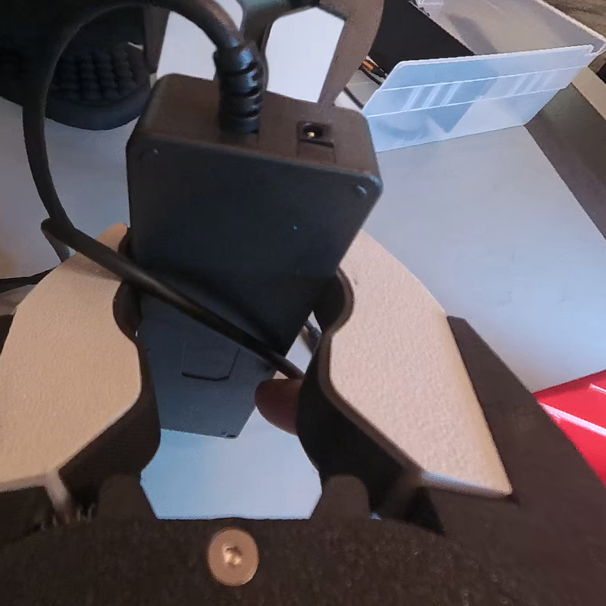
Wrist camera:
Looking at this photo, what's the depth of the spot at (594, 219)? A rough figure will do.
18in

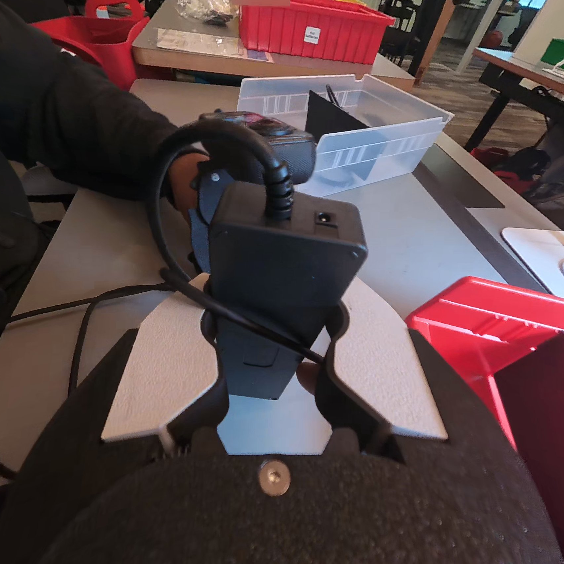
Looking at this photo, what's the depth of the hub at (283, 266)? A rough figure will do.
3in

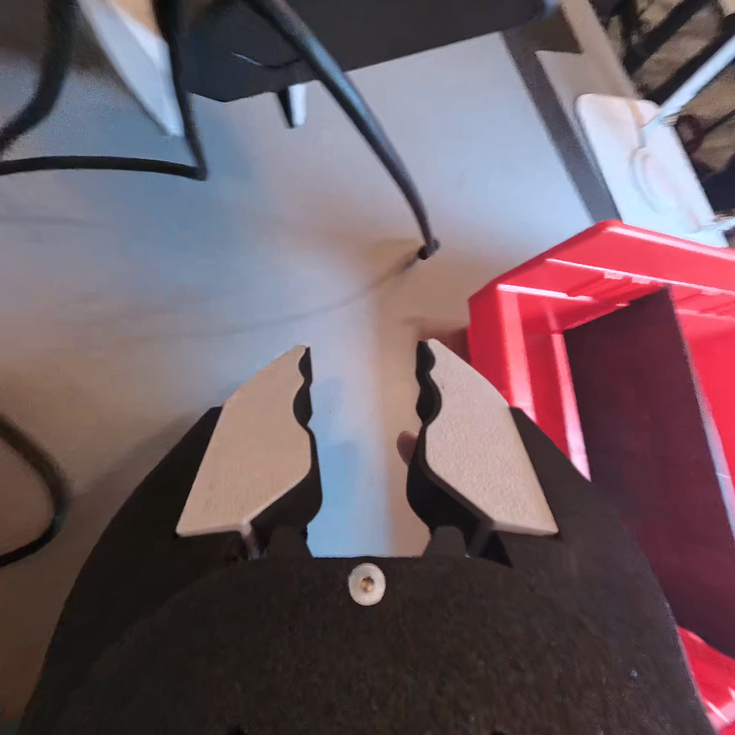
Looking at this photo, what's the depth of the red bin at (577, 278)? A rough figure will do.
7in

